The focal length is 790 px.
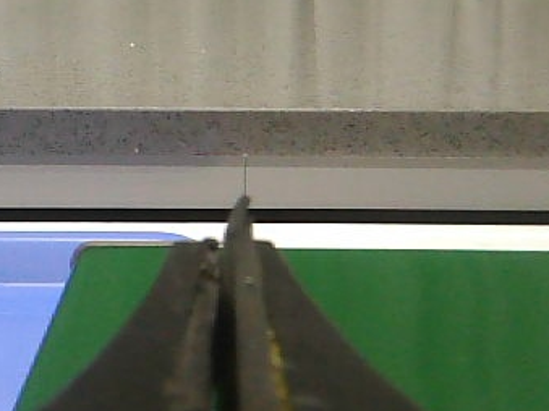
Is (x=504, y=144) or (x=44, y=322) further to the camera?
(x=504, y=144)

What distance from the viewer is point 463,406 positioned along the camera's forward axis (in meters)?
0.338

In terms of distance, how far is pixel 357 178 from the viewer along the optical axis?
0.637 m

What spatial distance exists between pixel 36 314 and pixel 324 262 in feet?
0.629

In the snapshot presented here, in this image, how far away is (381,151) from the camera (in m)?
0.625

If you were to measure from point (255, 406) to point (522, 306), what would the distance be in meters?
0.352

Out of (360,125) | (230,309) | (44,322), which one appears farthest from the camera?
(360,125)

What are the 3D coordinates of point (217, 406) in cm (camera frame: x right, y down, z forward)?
(-0.7, 2.4, 9.8)

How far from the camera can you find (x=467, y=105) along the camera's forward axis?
24.44 inches

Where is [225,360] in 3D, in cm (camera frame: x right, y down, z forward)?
(-0.6, 1.9, 10.1)

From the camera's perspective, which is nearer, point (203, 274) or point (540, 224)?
point (203, 274)

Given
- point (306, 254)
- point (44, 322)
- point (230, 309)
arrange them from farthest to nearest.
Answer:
point (44, 322), point (306, 254), point (230, 309)

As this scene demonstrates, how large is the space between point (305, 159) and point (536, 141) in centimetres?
17.7

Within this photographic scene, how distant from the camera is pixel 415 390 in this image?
1.132ft

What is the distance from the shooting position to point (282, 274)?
0.344 feet

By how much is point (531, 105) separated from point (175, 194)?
28.6 cm

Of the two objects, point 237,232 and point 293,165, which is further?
point 293,165

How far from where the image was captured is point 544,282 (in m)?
0.429

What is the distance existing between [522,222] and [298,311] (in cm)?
59.6

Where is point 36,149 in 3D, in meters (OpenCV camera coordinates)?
(-0.186, -0.043, 0.610)

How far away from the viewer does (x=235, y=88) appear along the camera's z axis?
2.147 ft

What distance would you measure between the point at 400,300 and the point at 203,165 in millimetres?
260

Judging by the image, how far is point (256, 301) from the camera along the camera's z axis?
0.315ft
